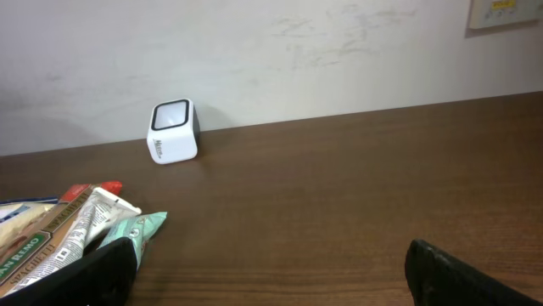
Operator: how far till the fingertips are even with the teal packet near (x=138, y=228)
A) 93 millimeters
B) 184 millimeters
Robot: B
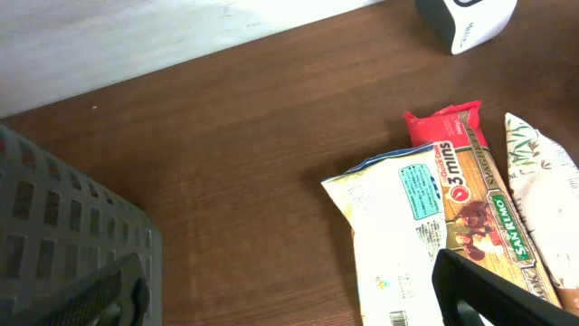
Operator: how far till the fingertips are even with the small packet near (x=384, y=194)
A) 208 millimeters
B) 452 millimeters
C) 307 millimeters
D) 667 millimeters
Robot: A
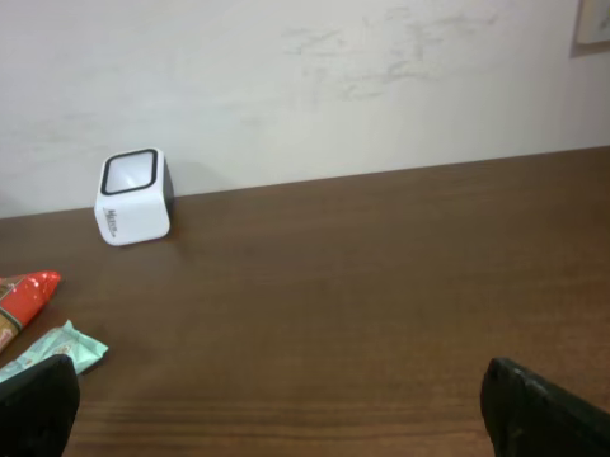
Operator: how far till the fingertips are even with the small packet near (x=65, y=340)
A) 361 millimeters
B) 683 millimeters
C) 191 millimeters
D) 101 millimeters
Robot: C
